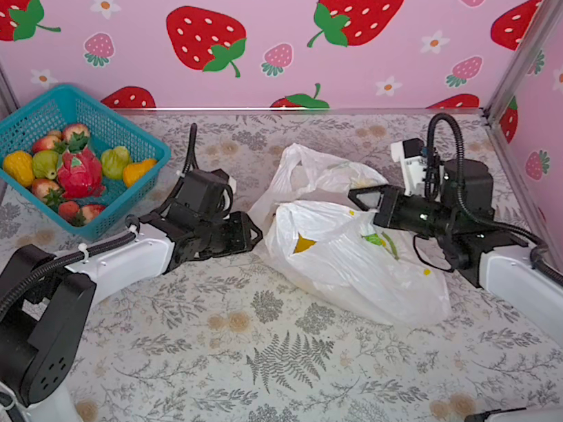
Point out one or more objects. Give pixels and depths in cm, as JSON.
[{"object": "small red fake strawberry", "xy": [49, 191], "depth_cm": 102.4}, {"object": "red fake apple", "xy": [45, 144], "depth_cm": 111.0}, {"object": "yellow fake lemon", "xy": [19, 164], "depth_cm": 106.7}]
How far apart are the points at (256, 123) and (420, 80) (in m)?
0.405
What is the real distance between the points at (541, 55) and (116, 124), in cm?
94.8
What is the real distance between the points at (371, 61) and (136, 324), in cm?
76.9
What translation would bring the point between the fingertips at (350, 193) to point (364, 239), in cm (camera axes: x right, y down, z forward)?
0.8, 6.9, -6.3
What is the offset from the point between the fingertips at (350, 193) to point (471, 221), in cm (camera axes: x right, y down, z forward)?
12.7, 2.7, -16.8
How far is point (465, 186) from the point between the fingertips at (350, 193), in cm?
21.8
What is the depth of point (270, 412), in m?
0.810
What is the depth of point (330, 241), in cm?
77.3
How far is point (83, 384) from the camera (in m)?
0.841
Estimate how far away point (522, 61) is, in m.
1.138
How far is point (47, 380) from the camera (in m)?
0.486
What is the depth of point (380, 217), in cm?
77.4
